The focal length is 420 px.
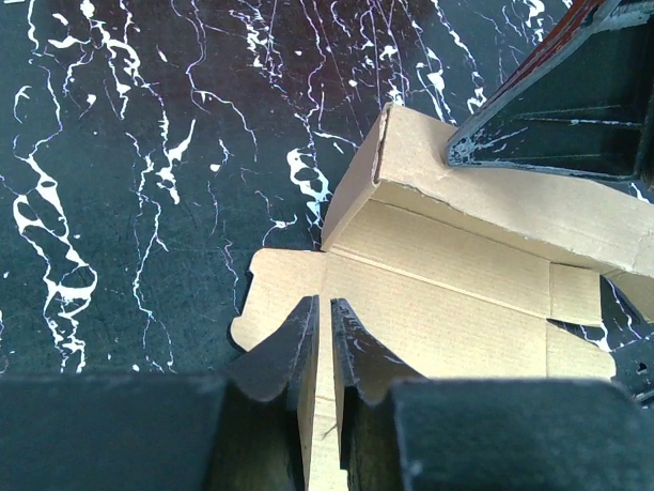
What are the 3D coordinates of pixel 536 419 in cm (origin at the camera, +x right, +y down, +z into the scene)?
(1.6, 1.3, 3.1)

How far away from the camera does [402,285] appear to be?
0.28 meters

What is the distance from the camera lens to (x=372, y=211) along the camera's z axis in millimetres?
294

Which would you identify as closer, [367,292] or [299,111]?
[367,292]

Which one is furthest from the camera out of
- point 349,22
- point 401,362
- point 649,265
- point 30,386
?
point 349,22

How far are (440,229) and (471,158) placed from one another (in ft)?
0.35

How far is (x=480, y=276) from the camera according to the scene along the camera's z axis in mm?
300

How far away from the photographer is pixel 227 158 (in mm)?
282

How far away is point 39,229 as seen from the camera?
0.770 feet

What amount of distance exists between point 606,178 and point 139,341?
24.2cm

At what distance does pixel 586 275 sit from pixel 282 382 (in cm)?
32.9

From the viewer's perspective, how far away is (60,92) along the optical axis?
0.27m

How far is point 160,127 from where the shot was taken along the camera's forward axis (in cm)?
27.7

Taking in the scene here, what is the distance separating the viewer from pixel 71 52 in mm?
279

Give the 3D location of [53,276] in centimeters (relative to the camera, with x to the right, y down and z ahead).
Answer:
(-15.0, 1.7, 22.8)

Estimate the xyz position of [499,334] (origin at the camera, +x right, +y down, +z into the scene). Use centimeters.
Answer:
(12.1, 6.2, 28.8)

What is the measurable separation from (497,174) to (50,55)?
0.29 meters

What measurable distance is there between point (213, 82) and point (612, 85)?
0.24 m

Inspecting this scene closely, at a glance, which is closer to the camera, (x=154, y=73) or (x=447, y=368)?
(x=447, y=368)

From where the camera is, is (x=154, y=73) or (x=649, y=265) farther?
(x=154, y=73)

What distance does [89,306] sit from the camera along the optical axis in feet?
0.75

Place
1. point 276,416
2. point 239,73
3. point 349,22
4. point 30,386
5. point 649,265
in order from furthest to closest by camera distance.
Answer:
point 349,22 > point 239,73 > point 649,265 > point 276,416 > point 30,386

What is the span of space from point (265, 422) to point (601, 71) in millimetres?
178
